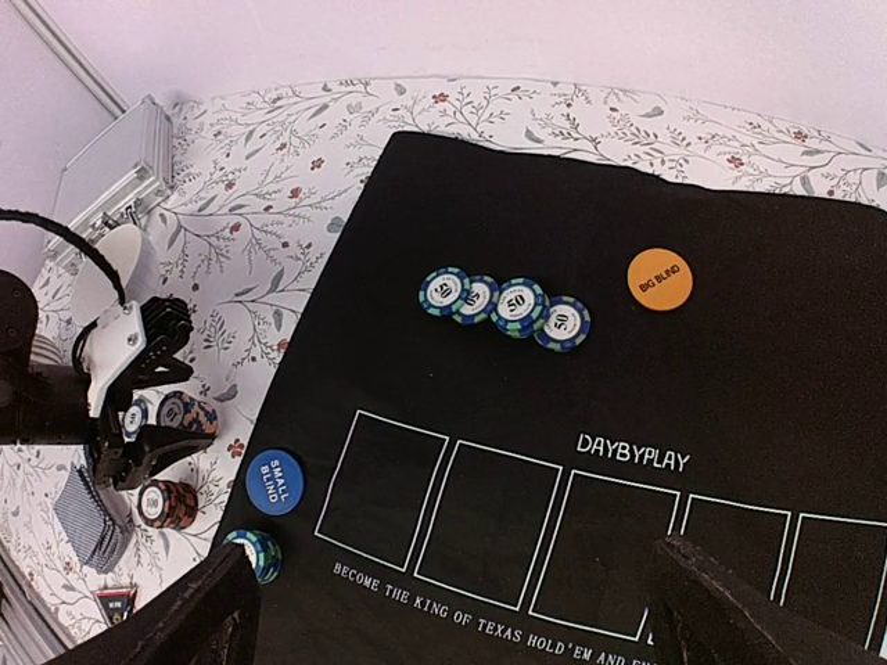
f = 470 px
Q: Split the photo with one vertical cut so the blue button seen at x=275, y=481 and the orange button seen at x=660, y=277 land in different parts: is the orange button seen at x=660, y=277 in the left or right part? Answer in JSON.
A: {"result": "right"}
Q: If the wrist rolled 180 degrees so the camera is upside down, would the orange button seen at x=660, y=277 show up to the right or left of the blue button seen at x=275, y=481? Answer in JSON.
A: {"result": "left"}
